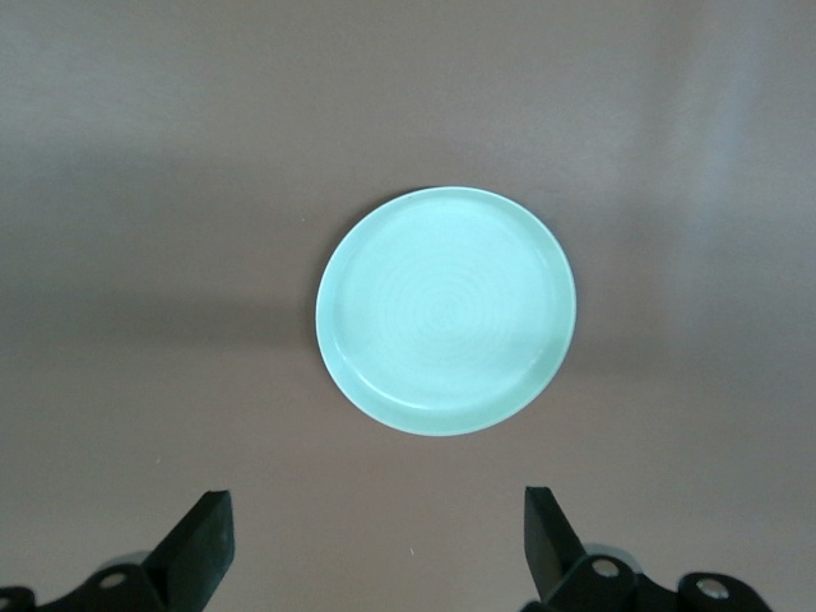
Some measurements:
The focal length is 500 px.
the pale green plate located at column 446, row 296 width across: 189 millimeters
